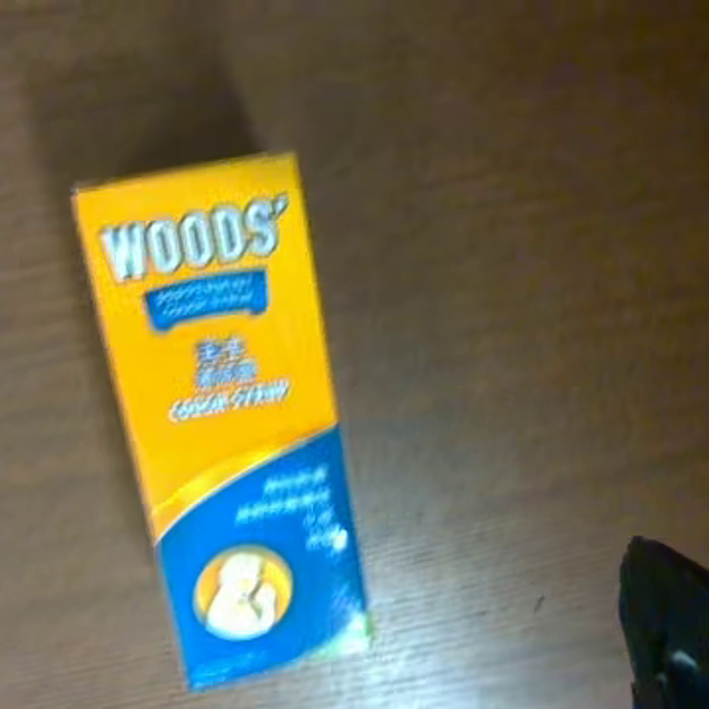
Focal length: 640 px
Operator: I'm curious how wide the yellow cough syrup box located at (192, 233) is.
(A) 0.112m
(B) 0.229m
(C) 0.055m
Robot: C
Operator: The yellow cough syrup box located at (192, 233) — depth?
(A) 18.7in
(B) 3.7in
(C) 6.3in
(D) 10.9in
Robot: C
